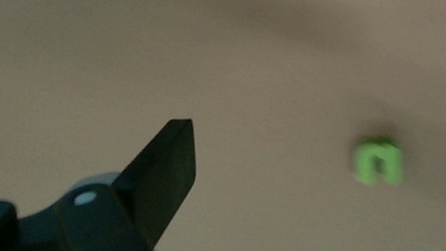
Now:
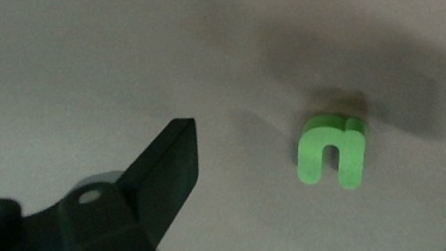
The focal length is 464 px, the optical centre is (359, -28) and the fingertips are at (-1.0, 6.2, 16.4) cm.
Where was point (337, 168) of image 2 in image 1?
[383, 172]
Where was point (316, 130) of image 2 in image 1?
[362, 147]
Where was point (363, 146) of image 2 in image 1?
[397, 155]
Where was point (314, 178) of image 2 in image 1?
[368, 181]
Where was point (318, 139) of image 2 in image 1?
[365, 152]
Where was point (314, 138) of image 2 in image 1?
[361, 151]
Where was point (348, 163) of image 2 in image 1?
[389, 167]
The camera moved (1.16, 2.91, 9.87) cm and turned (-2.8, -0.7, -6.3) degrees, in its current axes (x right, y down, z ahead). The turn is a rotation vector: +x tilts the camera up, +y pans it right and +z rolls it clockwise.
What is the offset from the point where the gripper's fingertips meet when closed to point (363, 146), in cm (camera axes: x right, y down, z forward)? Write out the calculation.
Match in image 1: (397, 155)
Lens distortion: small, but there's too little parallax to triangulate reliably
Estimated depth ≈ 15.8 cm
Right of the camera = (x - centre x) · depth / focal length = (363 - 359) · 15.8 / 464 = 0.1 cm
Down from the camera = (y - centre y) · depth / focal length = (146 - (-28)) · 15.8 / 464 = 5.9 cm
Offset = (right, down, depth) - fingertips = (0.1, 5.9, 15.8) - (-1.0, 6.2, 16.4) = (1.1, -0.3, -0.6) cm
Between the fingers? yes
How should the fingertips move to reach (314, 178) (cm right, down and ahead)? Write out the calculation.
Match in image 1: (368, 181)
Lens distortion: small
Without the rotation = (368, 181) rotated by (2.8, 0.7, 6.3) degrees = (352, 154)
Disparity in x = 352 - 314 = 38 px
Pixels from centre = 352 - 359 = -7 px
Depth = (focal length · move right - pixels from centre · move ahead) / disparity = (464 · 1.16 - (-7) · 9.87) / 38 = (538.24 - (-69.09)) / 38 = 607.33 / 38 = 16.0 cm
Right of the camera = (x - centre x) · depth / focal length = (314 - 359) · 16.0 / 464 = -1.6 cm
Down from the camera = (y - centre y) · depth / focal length = (178 - (-28)) · 16.0 / 464 = 7.1 cm
Offset = (right, down, depth) - fingertips = (-1.6, 7.1, 16.0) - (-1.0, 6.2, 16.4) = (-0.6, 0.9, -0.4) cm
Between the fingers? yes
